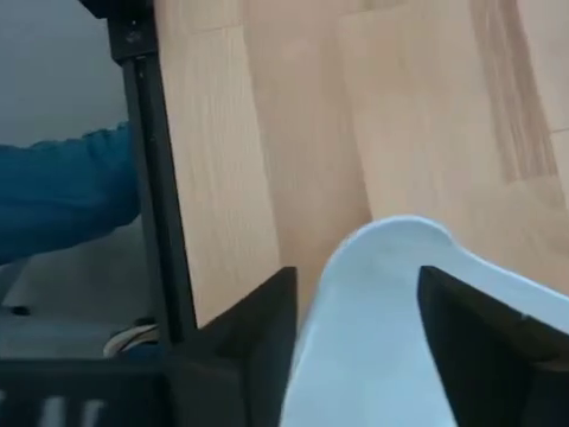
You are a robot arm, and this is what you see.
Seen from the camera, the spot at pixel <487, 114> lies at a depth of 178mm.
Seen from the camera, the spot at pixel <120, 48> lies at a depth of 199mm.
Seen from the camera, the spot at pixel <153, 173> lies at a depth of 195mm.
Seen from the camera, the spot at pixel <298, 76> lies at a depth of 191mm.
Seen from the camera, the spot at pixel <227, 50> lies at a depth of 196mm.
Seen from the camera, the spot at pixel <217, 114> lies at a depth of 193mm.
